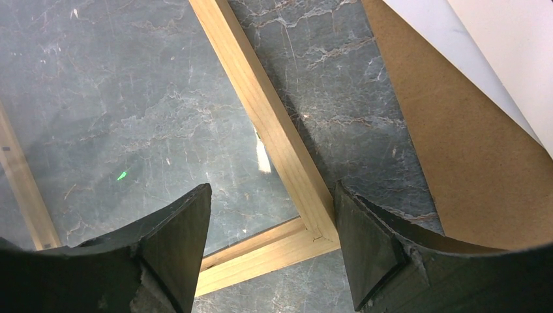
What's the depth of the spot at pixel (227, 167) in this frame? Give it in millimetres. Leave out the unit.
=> 187
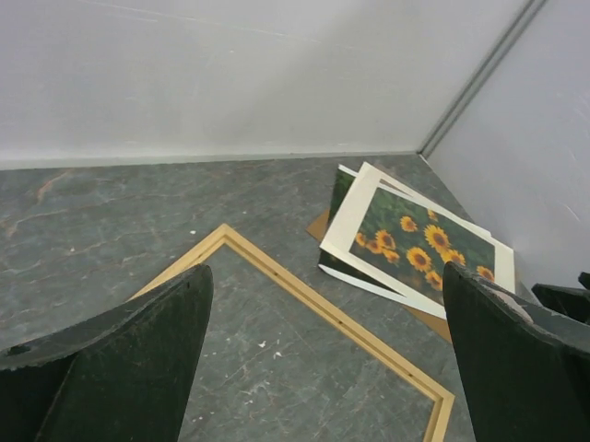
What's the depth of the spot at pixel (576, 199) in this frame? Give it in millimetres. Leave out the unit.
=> 742
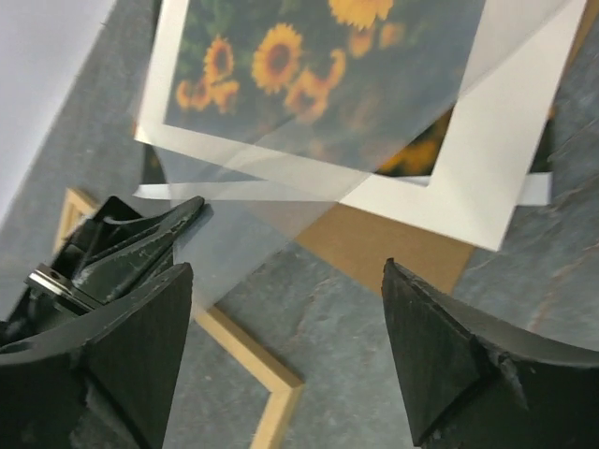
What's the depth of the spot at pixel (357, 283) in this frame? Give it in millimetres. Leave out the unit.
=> 283
